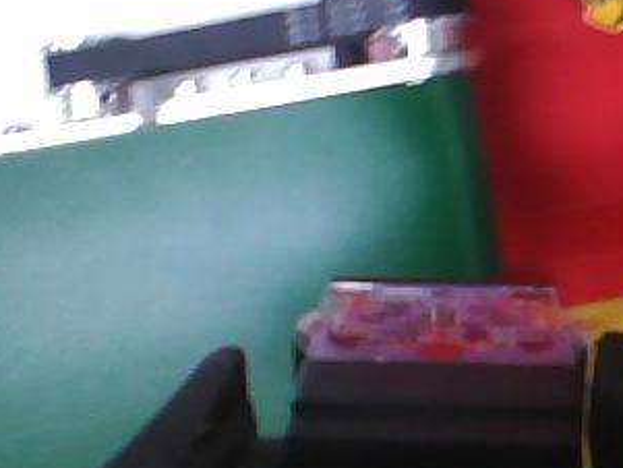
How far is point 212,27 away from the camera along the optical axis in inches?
10.47

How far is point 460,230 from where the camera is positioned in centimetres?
25.1

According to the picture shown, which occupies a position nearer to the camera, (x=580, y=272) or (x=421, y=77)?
(x=421, y=77)

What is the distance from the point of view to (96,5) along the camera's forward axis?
12.88 inches

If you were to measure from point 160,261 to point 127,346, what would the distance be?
0.023 meters

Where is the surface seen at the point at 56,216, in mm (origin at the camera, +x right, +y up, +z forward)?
(-62, 5, 261)

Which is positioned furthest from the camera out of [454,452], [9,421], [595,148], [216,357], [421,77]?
[595,148]

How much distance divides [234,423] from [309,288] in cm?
15.0

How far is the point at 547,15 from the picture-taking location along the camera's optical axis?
1.006 ft

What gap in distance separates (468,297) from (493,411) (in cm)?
2.1

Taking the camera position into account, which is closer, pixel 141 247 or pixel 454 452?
pixel 454 452

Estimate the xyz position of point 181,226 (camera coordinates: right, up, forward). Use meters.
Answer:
(-0.032, 0.002, 0.258)

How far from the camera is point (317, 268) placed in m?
0.256

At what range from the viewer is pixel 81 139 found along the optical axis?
0.258 metres

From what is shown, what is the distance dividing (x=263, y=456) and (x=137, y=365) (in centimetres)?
17.8

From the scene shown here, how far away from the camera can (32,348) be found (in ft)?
0.873

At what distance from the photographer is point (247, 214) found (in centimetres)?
25.6

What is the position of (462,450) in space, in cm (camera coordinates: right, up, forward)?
(1.4, -2.0, 9.8)

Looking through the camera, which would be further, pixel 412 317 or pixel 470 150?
pixel 470 150

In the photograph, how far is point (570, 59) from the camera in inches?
12.09

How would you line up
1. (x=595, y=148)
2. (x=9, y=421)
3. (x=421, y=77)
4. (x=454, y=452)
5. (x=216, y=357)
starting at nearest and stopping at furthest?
(x=454, y=452) < (x=216, y=357) < (x=421, y=77) < (x=9, y=421) < (x=595, y=148)

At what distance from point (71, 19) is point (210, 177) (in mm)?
104

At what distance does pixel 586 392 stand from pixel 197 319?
0.529 ft
